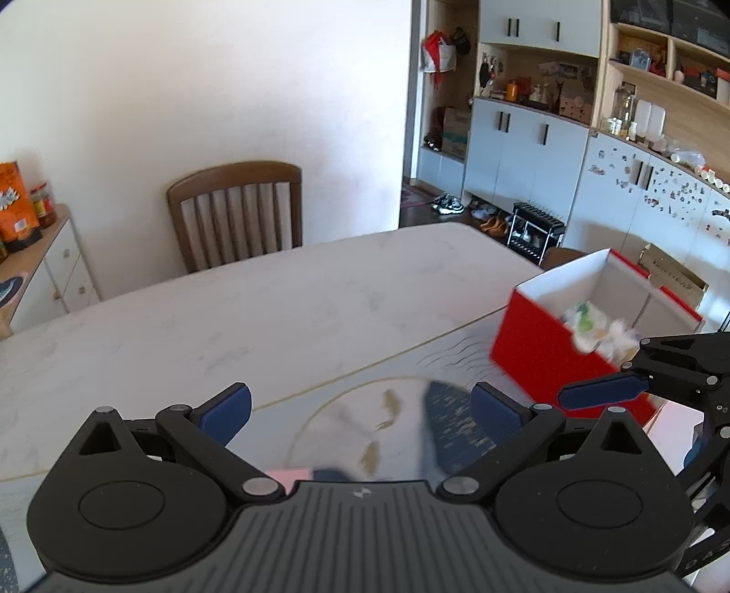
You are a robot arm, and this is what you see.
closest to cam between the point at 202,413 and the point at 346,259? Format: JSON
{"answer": "point at 202,413"}

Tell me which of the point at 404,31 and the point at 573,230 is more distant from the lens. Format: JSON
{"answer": "point at 573,230"}

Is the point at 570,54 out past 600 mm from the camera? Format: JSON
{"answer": true}

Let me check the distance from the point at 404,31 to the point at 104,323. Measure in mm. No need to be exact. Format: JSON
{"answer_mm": 1335}

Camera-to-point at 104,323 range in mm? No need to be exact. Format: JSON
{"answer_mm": 431}

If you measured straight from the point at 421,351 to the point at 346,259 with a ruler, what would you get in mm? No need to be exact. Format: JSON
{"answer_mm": 237}

